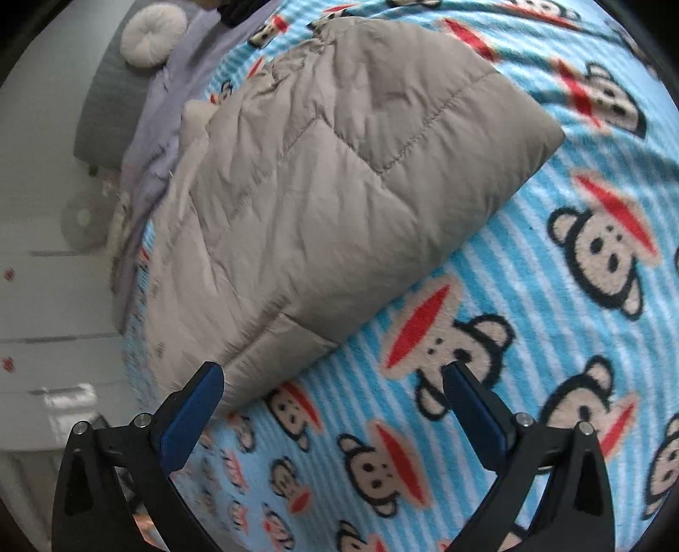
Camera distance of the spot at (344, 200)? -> Approximately 11.4 cm.
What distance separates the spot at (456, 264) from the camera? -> It's about 13.9 cm away.
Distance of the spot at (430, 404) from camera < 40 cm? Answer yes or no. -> yes
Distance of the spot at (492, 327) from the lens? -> 12.5 cm or so.
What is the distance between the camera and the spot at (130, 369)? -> 82.1 cm, roughly.
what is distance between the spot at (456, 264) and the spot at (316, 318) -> I get 8.6 cm.
